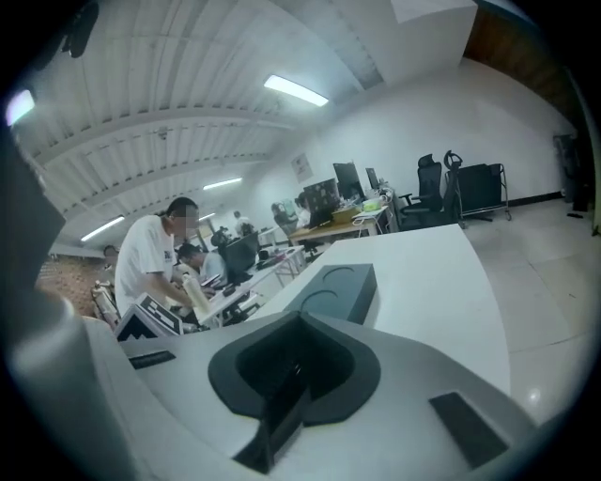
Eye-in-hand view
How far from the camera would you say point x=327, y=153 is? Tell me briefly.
Roughly 298 cm.
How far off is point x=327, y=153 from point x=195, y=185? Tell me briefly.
Roughly 431 cm in a straight line.
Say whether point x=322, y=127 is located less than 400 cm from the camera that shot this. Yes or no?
Yes
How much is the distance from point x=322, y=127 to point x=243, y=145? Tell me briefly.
Approximately 205 cm.
